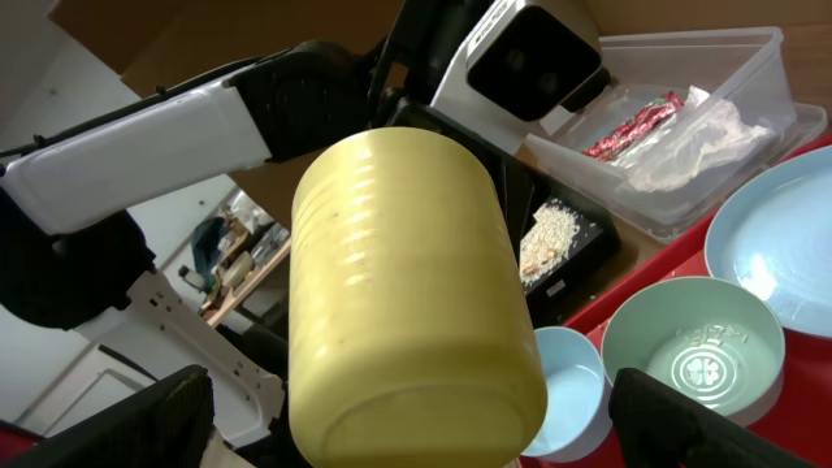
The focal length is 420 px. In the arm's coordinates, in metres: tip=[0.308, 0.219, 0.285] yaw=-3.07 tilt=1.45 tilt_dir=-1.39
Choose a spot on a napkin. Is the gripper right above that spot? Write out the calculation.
Napkin: at (728, 130)
Where the gripper would land: below the picture
Error right in the picture ≈ 0.189 m
Error up in the picture ≈ 0.327 m
Picture right, in the arm's axes = (cos(yaw), sin(yaw)) = (cos(-3.07), sin(-3.07)) = (-0.997, -0.072)
Picture up, in the arm's axes = (-sin(yaw), cos(yaw)) = (0.072, -0.997)
Move = error right · picture right + error up · picture up = 0.189 · (-0.997, -0.072) + 0.327 · (0.072, -0.997) = (-0.165, -0.340) m
New position = tip + move = (0.308, 0.219) + (-0.165, -0.340) = (0.143, -0.121) m
Distance to move = √((-0.165)² + (-0.340)²) = 0.378 m
Lined up (within 0.02 m)? 0.378 ≥ 0.02, so no
